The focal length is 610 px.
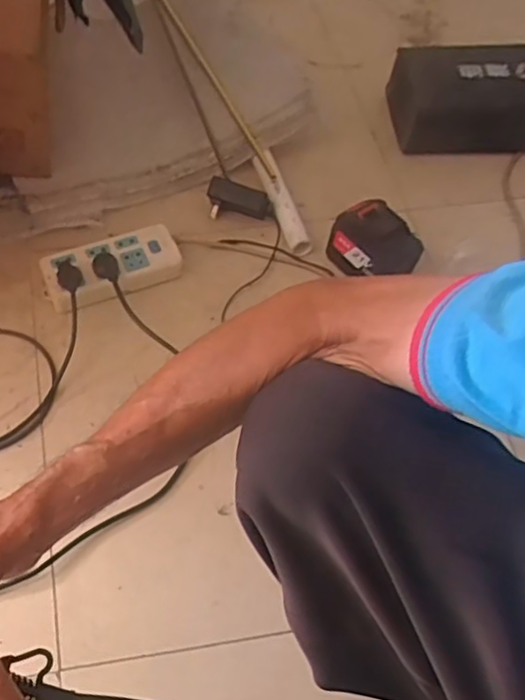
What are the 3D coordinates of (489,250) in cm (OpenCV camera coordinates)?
(30.1, -12.7, 90.9)

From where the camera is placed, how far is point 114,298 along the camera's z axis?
802mm

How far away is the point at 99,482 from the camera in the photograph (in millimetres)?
360

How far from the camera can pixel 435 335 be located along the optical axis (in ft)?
1.08

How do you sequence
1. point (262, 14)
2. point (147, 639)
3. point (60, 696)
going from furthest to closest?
point (262, 14), point (147, 639), point (60, 696)

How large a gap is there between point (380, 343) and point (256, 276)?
1.756 feet

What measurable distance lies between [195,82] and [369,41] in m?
0.36

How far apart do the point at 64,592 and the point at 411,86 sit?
34.52 inches

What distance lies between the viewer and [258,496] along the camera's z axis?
34.0 cm

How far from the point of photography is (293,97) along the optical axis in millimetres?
992

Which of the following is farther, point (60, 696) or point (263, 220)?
point (263, 220)

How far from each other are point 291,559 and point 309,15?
1.08 m

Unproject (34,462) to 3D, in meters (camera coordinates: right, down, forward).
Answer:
(-0.269, 0.133, 0.682)

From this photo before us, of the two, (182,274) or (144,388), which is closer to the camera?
(144,388)

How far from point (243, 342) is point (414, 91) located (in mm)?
776

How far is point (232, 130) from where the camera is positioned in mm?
981

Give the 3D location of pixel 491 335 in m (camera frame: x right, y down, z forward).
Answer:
(0.103, -0.004, 0.302)

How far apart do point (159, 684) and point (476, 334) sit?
47.8 cm

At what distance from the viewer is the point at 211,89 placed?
3.375ft

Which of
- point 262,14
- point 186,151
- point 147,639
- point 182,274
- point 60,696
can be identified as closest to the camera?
point 60,696

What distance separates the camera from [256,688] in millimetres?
586

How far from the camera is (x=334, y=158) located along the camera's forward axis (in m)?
0.99

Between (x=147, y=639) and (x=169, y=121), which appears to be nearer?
(x=147, y=639)
